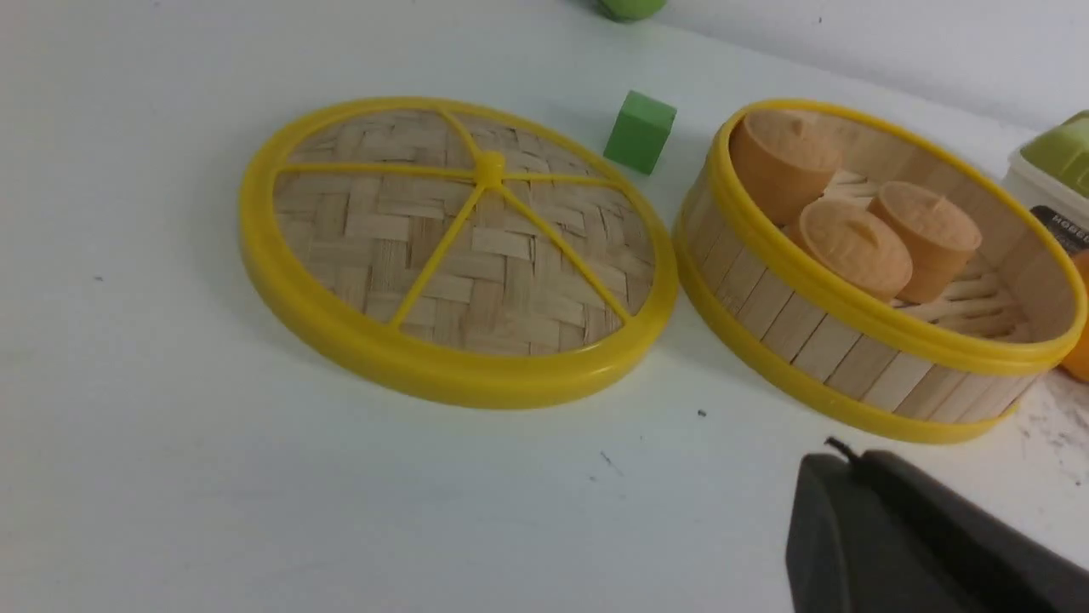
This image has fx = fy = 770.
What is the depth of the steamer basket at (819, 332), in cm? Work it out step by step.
Real size ≈ 19.1 cm
Opposite edges: (701, 173), (1039, 375)
Size in pixels = sqrt((1039 - 701)^2 + (375 - 173)^2) = 394 px
Distance from the camera = focal length * real size / size in pixels = 770 * 19.1 / 394 = 37.3 cm
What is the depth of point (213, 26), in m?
0.484
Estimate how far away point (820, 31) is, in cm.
74.0
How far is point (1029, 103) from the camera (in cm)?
79.7
